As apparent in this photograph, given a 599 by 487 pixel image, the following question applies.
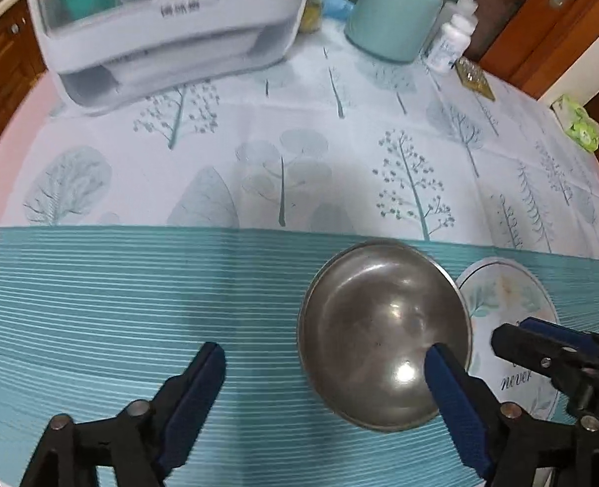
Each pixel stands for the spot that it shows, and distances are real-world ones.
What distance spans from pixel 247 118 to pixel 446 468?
351 mm

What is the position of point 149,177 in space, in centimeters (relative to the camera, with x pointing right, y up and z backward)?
(-12.3, 5.6, -22.6)

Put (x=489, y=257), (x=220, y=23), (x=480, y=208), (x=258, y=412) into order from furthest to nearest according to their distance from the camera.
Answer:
(x=480, y=208), (x=489, y=257), (x=220, y=23), (x=258, y=412)

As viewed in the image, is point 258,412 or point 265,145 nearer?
point 258,412

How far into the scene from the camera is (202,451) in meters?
0.157

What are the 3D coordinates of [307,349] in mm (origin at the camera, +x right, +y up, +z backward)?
(3, -53, -146)

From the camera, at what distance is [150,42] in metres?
0.190

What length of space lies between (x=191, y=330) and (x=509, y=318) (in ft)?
0.916

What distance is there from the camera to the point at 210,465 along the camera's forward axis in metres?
0.153

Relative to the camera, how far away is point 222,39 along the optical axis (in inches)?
9.34

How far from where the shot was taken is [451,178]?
29.0 centimetres

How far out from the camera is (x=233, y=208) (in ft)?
0.748

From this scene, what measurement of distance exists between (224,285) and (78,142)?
209 millimetres

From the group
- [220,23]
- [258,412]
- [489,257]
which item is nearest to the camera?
[258,412]

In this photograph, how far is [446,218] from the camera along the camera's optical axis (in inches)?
10.48

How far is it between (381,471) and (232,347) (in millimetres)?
140

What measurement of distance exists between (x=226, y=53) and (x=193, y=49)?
0.127ft

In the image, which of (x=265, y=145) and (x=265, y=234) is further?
(x=265, y=145)

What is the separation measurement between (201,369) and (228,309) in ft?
0.351

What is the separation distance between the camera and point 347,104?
0.300 m

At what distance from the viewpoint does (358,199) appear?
0.830ft

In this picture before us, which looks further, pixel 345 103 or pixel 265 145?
pixel 345 103

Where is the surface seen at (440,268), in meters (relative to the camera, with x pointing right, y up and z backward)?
(0.087, -0.015, -0.176)
